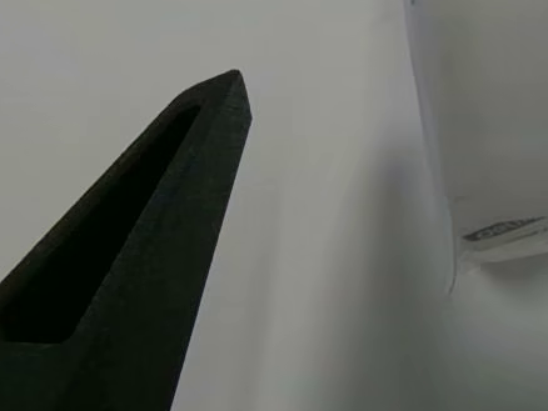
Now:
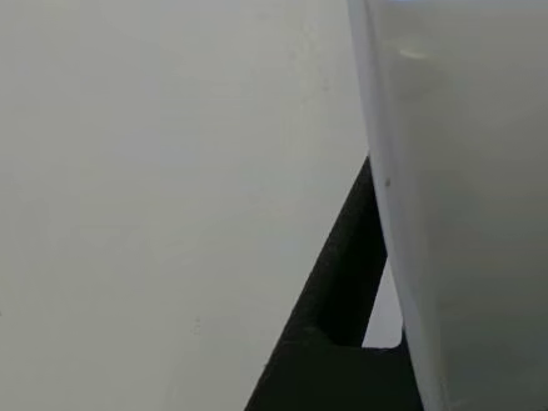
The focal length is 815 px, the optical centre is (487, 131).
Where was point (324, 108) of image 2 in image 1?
[385, 38]
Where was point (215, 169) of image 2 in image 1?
[297, 93]
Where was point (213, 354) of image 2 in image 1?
[312, 240]
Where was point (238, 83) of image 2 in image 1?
[308, 21]
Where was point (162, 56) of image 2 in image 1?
[239, 3]
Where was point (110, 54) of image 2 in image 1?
[194, 3]
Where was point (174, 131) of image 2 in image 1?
[258, 64]
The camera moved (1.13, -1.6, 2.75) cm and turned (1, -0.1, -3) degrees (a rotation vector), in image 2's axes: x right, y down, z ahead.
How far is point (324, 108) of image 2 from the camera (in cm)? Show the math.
Same point in image 1: (385, 38)
Lens distortion: small
Without the rotation = (385, 38) rotated by (-1, 0.1, 3) degrees = (391, 47)
Shift in x = 391 − 324 = 67 px
Pixels from centre = 391 − 487 = -96 px
Depth = (focal length × move right − pixels from centre × move ahead) ÷ shift = (815 × 1.13 − (-96) × 2.75) ÷ 67 = (920.95 − (-264)) ÷ 67 = 1184.95 ÷ 67 = 17.7 cm
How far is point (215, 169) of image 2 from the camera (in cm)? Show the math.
Same point in image 1: (297, 93)
Lens distortion: small
Without the rotation = (297, 93) rotated by (-1, 0.1, 3) degrees = (301, 97)
Shift in x = 301 − 215 = 86 px
Pixels from centre = 301 − 487 = -186 px
Depth = (focal length × move right − pixels from centre × move ahead) ÷ shift = (815 × 1.13 − (-186) × 2.75) ÷ 86 = (920.95 − (-511.5)) ÷ 86 = 1432.45 ÷ 86 = 16.7 cm
